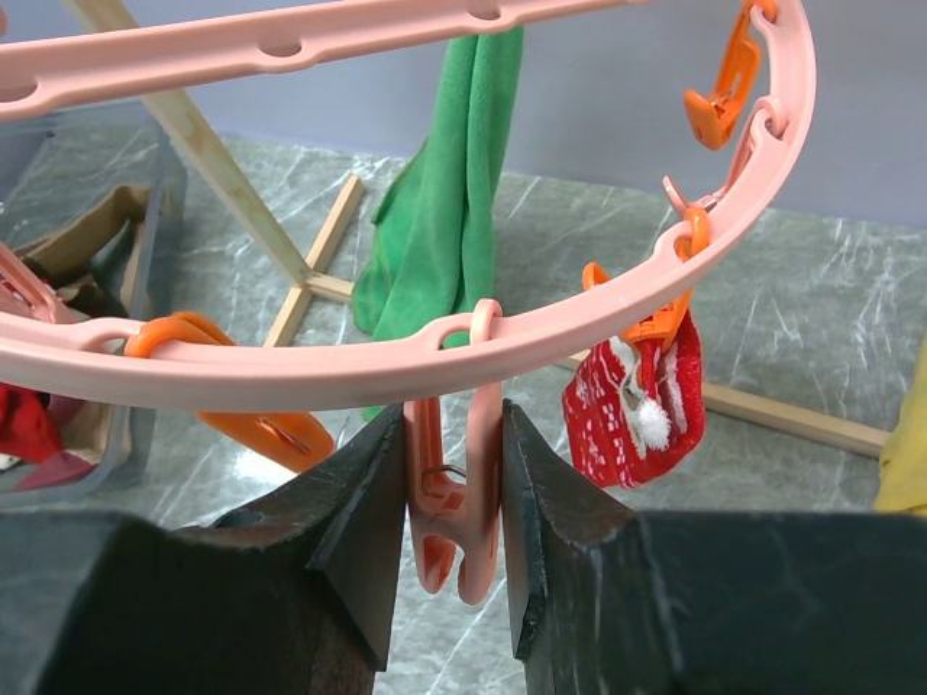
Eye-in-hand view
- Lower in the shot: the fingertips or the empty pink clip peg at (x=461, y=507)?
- The empty pink clip peg at (x=461, y=507)
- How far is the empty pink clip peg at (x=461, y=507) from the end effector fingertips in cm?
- About 2.5cm
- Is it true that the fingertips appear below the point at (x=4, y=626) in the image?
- No
